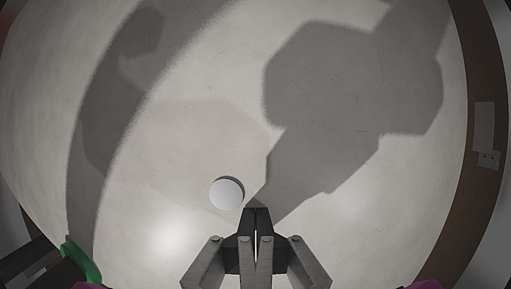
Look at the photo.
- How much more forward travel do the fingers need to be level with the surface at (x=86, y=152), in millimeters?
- 6 millimeters in the pointing direction.
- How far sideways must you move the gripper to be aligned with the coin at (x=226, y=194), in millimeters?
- 21 millimeters to the left.
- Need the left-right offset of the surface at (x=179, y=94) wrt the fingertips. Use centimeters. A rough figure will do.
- Looks like 5 centimeters to the left.
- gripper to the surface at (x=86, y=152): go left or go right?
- Left, that's it.
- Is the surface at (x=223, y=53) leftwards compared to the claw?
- yes
